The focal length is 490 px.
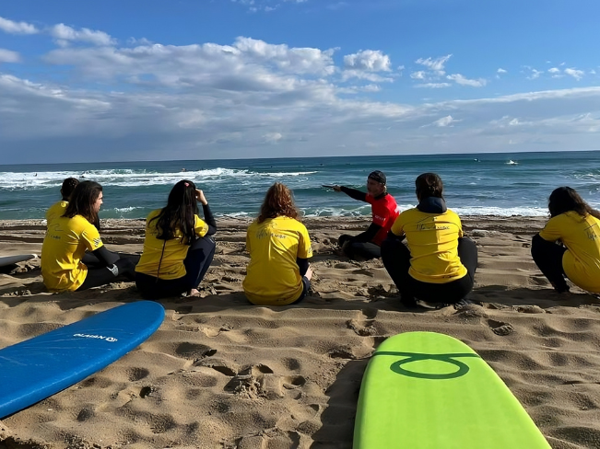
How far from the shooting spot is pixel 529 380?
8.69 ft

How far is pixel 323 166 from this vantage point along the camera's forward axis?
45.3 m

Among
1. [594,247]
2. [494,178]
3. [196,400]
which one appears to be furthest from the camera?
[494,178]

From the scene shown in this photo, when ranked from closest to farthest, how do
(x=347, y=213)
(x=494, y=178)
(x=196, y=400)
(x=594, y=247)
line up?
1. (x=196, y=400)
2. (x=594, y=247)
3. (x=347, y=213)
4. (x=494, y=178)

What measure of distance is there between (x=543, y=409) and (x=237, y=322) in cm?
201

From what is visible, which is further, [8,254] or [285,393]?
[8,254]

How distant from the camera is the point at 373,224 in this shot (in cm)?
578

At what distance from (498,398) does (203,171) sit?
132ft

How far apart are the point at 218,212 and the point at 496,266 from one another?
1029cm

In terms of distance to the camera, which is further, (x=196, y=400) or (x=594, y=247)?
(x=594, y=247)

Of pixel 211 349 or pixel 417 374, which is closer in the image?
pixel 417 374

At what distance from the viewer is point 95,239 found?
4189 millimetres

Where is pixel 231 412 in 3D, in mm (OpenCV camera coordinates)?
(-319, 879, 2270)

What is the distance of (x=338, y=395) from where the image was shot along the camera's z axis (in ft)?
8.18

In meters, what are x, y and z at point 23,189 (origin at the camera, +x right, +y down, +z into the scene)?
(-13.20, -1.65, 22.67)

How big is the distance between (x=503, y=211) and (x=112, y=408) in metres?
12.6

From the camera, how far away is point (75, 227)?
13.4 feet

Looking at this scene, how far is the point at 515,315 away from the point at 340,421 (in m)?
2.03

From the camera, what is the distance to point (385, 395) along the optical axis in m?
2.33

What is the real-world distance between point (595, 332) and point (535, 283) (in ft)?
4.58

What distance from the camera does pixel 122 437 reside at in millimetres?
2061

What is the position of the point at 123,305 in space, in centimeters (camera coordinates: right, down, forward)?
(-137, 63, 371)

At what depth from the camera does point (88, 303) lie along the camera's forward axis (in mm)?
4083
